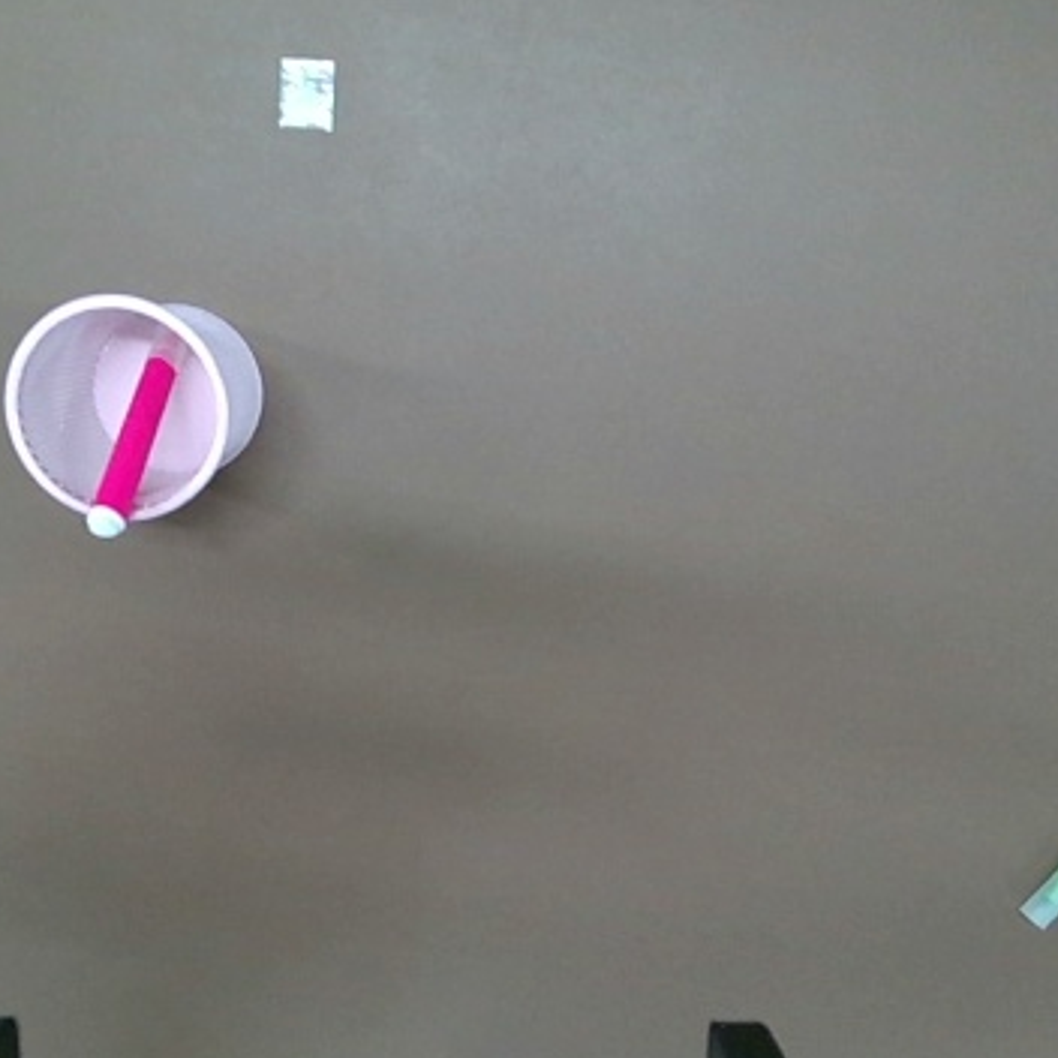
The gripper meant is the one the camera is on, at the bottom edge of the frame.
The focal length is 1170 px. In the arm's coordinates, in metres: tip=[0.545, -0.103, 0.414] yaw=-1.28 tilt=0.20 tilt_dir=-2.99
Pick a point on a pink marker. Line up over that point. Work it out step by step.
Pink marker: pixel (109, 518)
Going straight down, the gripper lands at: (443, 494)
Error right in the picture ~ -0.131 m
Error up in the picture ~ 0.012 m, ignoring height (the point only appears below the landing spot because of the viewpoint)
Picture right, in the arm's axes = (cos(yaw), sin(yaw)) = (cos(-1.28), sin(-1.28)) = (0.287, -0.958)
Picture up, in the arm's axes = (-sin(yaw), cos(yaw)) = (0.958, 0.287)
Move = error right * picture right + error up * picture up = -0.131 * (0.287, -0.958) + 0.012 * (0.958, 0.287) = (-0.026, 0.129) m
New position = tip + move = (0.545, -0.103) + (-0.026, 0.129) = (0.519, 0.026) m
Length of the move = sqrt((-0.026)**2 + 0.129**2) = 0.132 m
Lined up before moving (within 0.02 m)? 0.132 >= 0.02, so no
